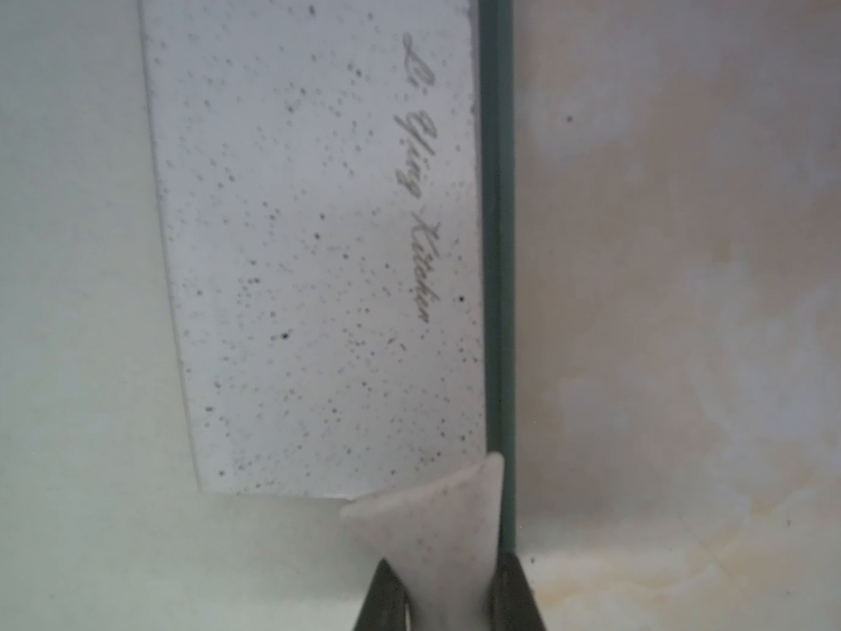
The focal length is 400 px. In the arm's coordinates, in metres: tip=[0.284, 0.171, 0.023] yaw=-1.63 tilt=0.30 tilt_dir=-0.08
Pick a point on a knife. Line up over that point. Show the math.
Knife: at (316, 234)
Spot straight below the gripper: (458, 554)
Error right in the image ≈ -0.029 m
Error up in the image ≈ 0.068 m
Image right, in the arm's axes = (cos(yaw), sin(yaw)) = (cos(-1.63), sin(-1.63)) = (-0.059, -0.998)
Image up, in the arm's axes = (-sin(yaw), cos(yaw)) = (0.998, -0.059)
Move = error right × image right + error up × image up = -0.029 × (-0.059, -0.998) + 0.068 × (0.998, -0.059) = (0.070, 0.025) m
Target = tip + move = (0.284, 0.171) + (0.070, 0.025) = (0.354, 0.196) m
Distance to move = √(0.070² + 0.025²) = 0.074 m
Lined up before the move (within 0.02 m)? 0.074 ≥ 0.02, so no
